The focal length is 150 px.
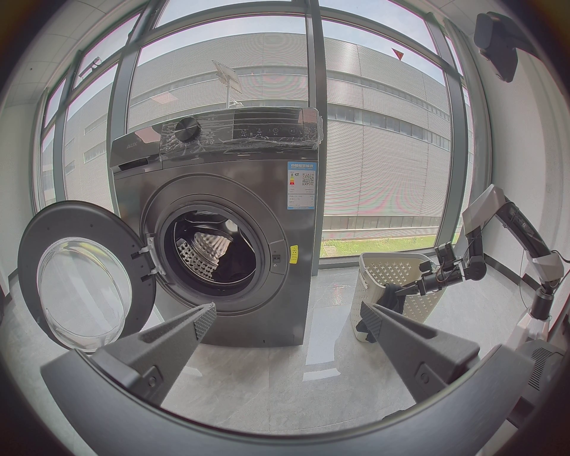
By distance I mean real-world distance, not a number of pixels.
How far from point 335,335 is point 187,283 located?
675 mm

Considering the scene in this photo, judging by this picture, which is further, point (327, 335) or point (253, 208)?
point (327, 335)

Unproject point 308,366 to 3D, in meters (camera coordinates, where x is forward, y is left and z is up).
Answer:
(0.486, -0.097, -0.558)

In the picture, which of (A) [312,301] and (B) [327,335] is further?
(A) [312,301]

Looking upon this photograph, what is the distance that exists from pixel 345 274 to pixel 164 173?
1175mm

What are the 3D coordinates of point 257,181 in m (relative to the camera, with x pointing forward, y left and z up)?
(0.337, 0.060, 0.105)

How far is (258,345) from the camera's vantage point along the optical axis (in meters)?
0.548

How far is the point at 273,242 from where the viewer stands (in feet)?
1.311

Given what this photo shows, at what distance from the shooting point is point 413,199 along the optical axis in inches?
41.33

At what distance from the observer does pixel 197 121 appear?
28.1 cm

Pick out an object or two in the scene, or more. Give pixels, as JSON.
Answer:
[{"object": "drum", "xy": [211, 249]}]

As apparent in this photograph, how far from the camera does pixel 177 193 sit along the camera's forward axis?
0.340 metres

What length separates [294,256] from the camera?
1.344ft

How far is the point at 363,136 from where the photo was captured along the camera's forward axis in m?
0.867

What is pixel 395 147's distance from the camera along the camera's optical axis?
2.941ft

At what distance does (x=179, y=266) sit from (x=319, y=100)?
105.0 cm

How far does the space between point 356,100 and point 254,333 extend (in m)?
1.396

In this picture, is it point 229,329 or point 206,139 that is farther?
point 229,329
